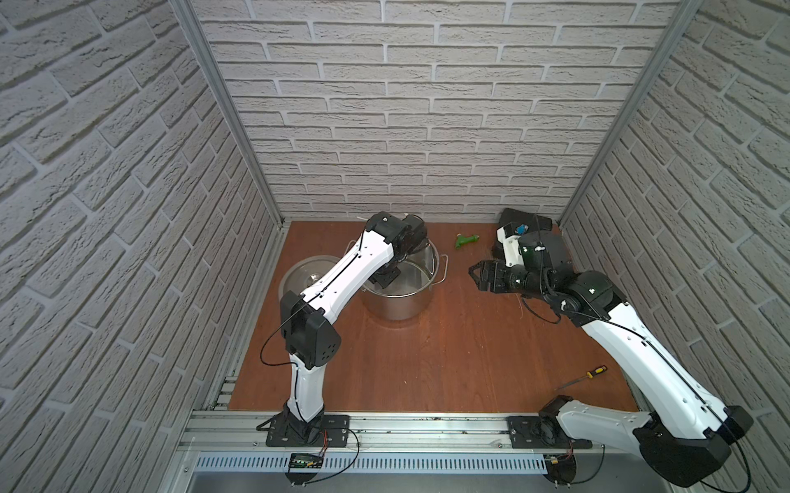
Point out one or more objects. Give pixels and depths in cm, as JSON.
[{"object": "aluminium front rail", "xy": [386, 434], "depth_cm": 76.6}, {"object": "white vent grille", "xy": [274, 463], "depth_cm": 71.3}, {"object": "green plastic tap", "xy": [461, 240], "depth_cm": 115.5}, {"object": "yellow handled screwdriver", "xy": [589, 376], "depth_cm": 84.5}]
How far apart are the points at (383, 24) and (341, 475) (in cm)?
109.9
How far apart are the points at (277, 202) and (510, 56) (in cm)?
95.3
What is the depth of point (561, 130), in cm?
96.7
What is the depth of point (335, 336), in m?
0.512
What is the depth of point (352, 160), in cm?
105.2
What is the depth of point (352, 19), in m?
0.734
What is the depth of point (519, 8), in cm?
72.0
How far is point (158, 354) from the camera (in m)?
0.664
